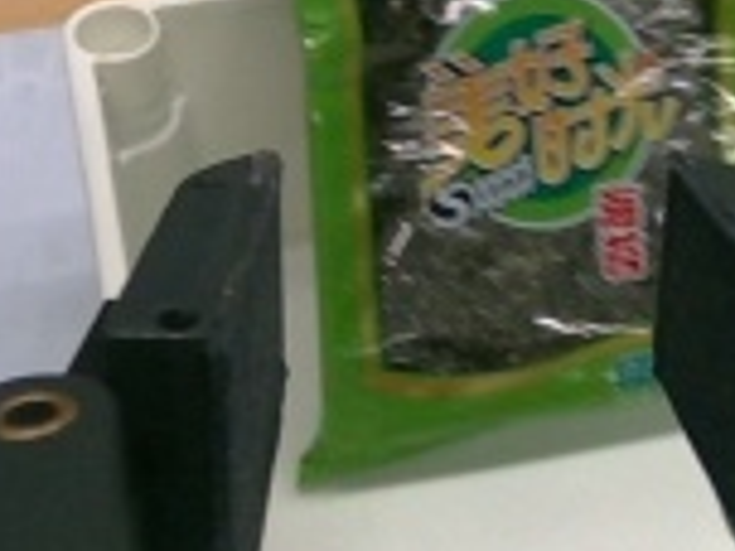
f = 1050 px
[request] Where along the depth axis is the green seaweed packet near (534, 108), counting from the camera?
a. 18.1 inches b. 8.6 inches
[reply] b.
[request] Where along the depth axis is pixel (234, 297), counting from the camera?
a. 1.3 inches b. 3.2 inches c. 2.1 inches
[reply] b.
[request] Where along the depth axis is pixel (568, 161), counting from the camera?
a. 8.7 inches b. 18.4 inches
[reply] a.
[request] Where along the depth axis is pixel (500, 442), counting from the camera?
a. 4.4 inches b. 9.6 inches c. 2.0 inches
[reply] b.
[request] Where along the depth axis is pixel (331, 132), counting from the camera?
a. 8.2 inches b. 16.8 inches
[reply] a.
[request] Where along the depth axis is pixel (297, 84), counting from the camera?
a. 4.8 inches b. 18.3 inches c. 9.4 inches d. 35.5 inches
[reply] c.
